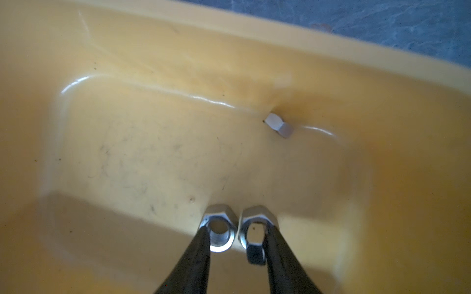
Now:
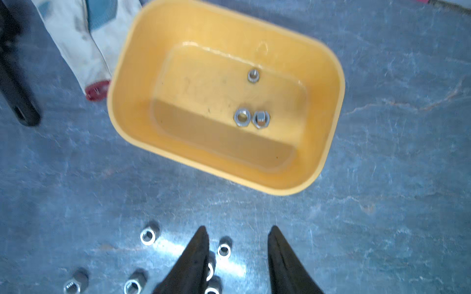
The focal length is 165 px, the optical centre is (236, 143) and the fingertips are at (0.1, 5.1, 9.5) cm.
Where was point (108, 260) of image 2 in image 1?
out of view
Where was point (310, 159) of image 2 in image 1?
out of view
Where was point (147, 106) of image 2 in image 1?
[35, 212]
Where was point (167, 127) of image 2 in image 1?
[79, 244]
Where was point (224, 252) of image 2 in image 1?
out of view
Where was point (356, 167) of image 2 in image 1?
out of view
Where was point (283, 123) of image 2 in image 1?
[308, 229]
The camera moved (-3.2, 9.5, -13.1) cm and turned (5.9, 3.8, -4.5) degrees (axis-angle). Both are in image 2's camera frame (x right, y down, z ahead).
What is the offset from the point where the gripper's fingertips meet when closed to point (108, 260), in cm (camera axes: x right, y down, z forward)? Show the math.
Match in image 1: out of view, so can't triangulate
Estimated depth ≈ 23.4 cm
Right of the camera ≈ -18.1 cm
Down from the camera ≈ 15.5 cm
From the fingertips = (right, down, depth) − fingertips = (-18.1, 15.5, 23.4) − (0.1, 5.1, 9.5) = (-18.2, 10.4, 13.9) cm
If I closed now, would that point be between the fingertips? no
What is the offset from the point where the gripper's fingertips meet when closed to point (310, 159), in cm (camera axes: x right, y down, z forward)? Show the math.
Match in image 1: out of view, so can't triangulate
Estimated depth ≈ 20.2 cm
Right of the camera = (x − centre x) × depth ÷ focal length = (310 − 236) × 20.2 ÷ 165 = 9.1 cm
Down from the camera = (y − centre y) × depth ÷ focal length = (159 − 143) × 20.2 ÷ 165 = 2.0 cm
From the fingertips = (right, down, depth) − fingertips = (9.1, 2.0, 20.2) − (0.1, 5.1, 9.5) = (9.0, -3.1, 10.7) cm
If I closed now, would that point be between the fingertips? no
